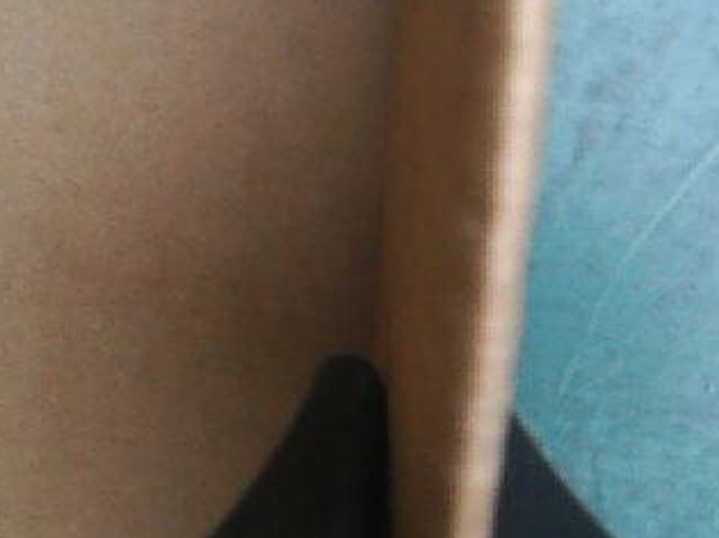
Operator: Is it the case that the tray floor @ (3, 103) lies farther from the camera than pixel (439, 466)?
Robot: Yes
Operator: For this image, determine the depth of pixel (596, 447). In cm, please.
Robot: Around 18.2 centimetres
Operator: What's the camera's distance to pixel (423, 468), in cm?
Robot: Around 10.3 centimetres
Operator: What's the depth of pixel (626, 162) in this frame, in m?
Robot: Around 0.174 metres
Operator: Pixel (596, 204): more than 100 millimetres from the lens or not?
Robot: Yes
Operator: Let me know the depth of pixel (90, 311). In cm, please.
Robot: Around 16.6 centimetres
